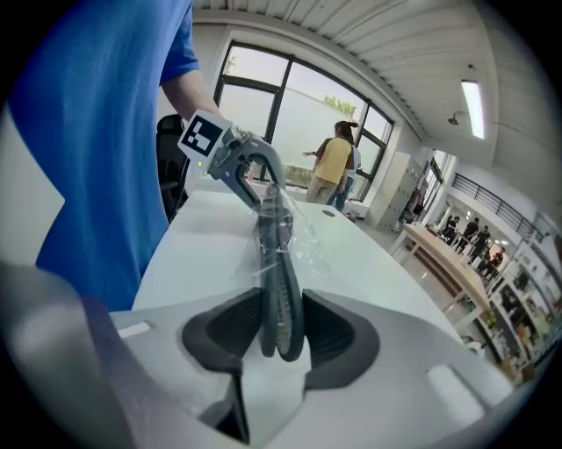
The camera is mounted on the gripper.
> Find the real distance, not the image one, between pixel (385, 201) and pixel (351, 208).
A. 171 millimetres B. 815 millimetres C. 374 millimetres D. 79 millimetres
B. 815 millimetres
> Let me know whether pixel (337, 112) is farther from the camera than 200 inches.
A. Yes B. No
B. No
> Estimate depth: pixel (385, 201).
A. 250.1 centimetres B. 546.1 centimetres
A. 250.1 centimetres
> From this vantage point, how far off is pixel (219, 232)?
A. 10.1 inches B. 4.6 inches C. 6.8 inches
A. 10.1 inches
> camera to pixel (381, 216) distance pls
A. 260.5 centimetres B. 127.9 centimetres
A. 260.5 centimetres
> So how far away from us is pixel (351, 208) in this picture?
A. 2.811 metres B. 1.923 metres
A. 2.811 metres
